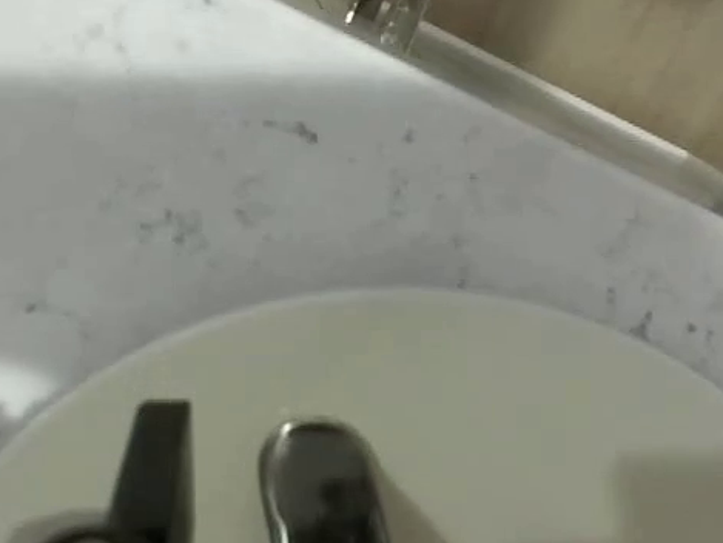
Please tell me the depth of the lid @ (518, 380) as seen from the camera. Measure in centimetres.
Roughly 21.8 cm
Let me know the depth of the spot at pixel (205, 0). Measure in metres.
Roughly 0.196 m
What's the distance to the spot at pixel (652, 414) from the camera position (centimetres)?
Roughly 22.4 cm
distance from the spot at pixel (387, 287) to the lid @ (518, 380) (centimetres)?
Roughly 3.1 cm
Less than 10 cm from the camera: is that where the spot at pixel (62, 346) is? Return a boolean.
False
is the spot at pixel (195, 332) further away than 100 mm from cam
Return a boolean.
True
